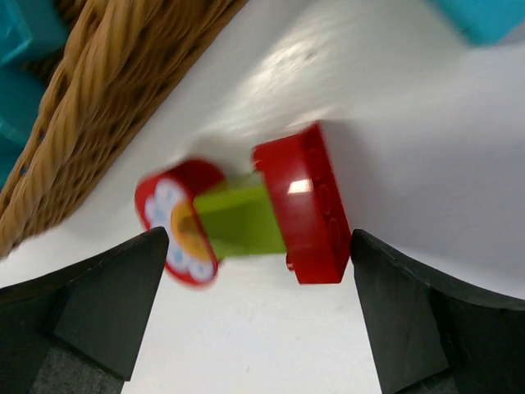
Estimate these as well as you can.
[INFO] left or right the red brick at (308, 205): right
[INFO] the red flower disc fingertip range: 4.0 centimeters
